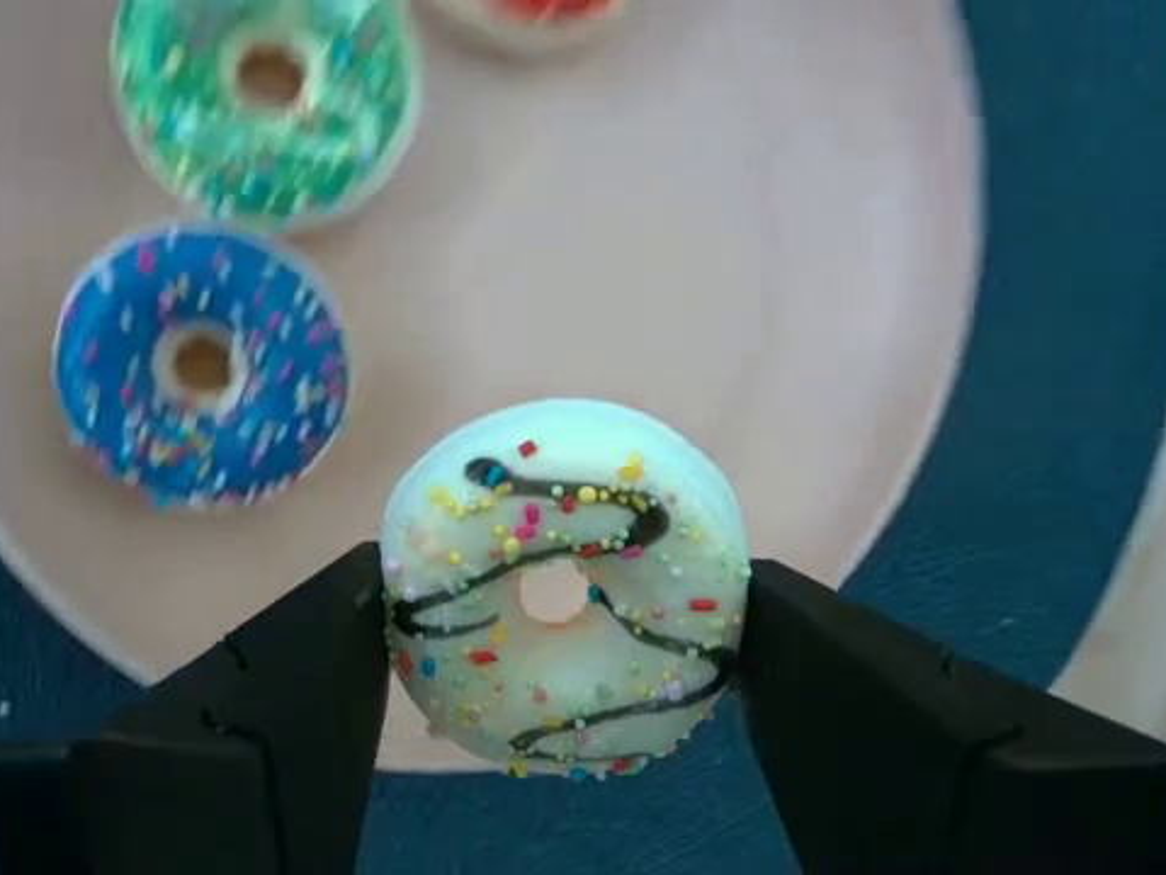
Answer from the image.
- Suppose the green donut located at (275,159) and the white sprinkled donut located at (562,482) swapped spots. In the image, which side of the green donut located at (275,159) would the white sprinkled donut located at (562,482) then be on: right or left?
= left
- If someone said the blue donut located at (210,428) is farther from the camera than the white sprinkled donut located at (562,482), would they be right or wrong?
= right
- Looking from the camera, where would a wedge on the green donut located at (275,159) stop it from drifting sideways into the white sprinkled donut located at (562,482), left or right?
= right
- Would a camera move just long enough to touch the blue donut located at (210,428) be too short to touch the white sprinkled donut located at (562,482)?
= no
- Using top-left origin pixel coordinates, which of the green donut located at (275,159) or the white sprinkled donut located at (562,482) has the minimum vertical coordinate?
= the green donut
